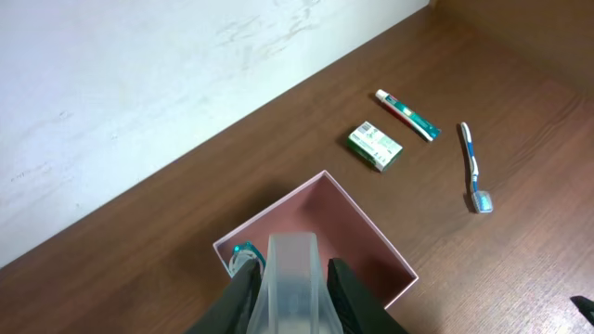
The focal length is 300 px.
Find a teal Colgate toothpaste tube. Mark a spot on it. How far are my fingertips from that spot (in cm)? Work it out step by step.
Where the fingertips would meet: pixel (294, 274), depth ≈ 9.5 cm
Teal Colgate toothpaste tube: pixel (421, 125), depth ≈ 58.2 cm
Forward = object depth - fingertip depth = 58.2 - 9.5 = 48.7 cm
Right of the fingertips ≈ 24.1 cm
Down from the fingertips ≈ -11.5 cm
Straight-line distance = √(forward² + right² + down²) = √(48.7² + 24.1² + (-11.5)²) = 55.5 cm
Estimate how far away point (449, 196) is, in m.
0.53
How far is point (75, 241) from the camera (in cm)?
49.9
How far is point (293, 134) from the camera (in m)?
0.60
